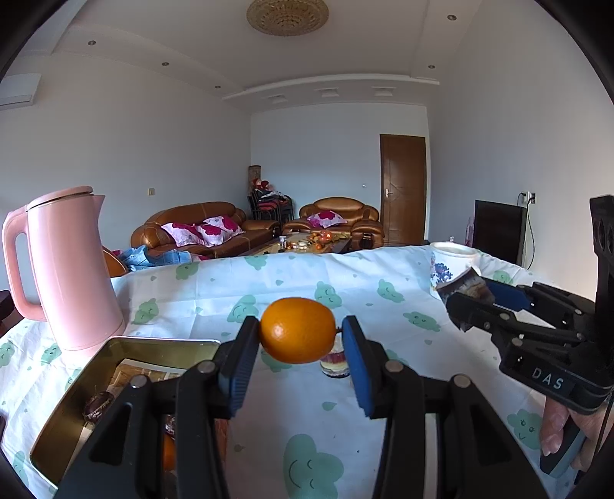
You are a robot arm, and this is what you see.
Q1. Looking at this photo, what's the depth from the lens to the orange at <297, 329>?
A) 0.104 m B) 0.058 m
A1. A) 0.104 m

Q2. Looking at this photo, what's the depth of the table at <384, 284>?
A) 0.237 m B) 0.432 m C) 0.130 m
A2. B) 0.432 m

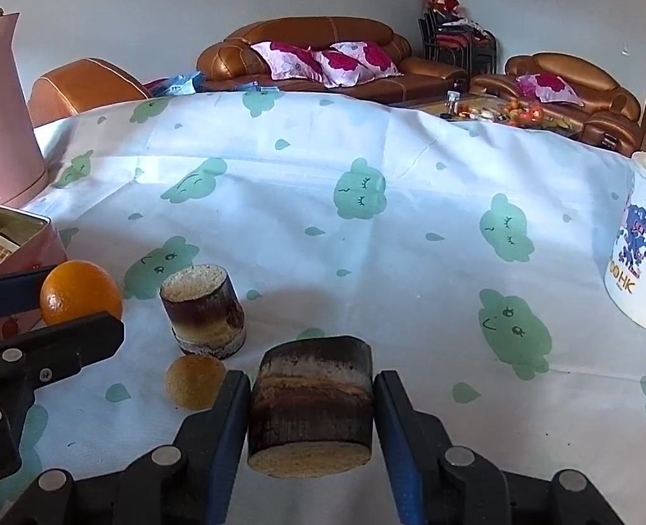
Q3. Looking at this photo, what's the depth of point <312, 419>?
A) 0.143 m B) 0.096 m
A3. B) 0.096 m

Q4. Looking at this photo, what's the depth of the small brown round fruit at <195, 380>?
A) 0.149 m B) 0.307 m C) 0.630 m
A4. A) 0.149 m

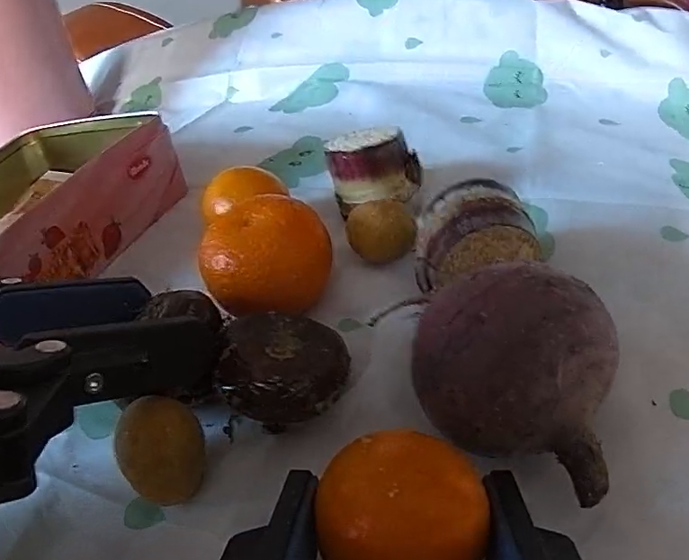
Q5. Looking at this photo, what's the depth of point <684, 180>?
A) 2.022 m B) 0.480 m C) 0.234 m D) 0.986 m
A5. C) 0.234 m

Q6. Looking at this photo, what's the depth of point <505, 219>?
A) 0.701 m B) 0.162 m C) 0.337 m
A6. B) 0.162 m

